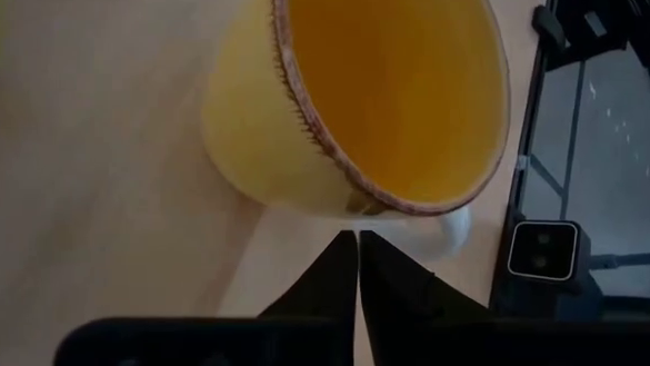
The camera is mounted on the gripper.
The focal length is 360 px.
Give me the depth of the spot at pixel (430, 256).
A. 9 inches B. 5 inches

A. 9 inches

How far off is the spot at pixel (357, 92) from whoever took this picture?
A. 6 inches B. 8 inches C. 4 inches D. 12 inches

A. 6 inches

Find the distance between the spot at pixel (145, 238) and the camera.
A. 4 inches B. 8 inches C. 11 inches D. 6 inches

D. 6 inches

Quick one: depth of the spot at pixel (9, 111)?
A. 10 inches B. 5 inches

B. 5 inches

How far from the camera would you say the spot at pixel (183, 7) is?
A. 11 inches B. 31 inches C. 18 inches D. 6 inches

D. 6 inches

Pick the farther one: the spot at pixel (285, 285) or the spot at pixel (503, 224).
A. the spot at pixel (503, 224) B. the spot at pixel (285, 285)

A. the spot at pixel (503, 224)

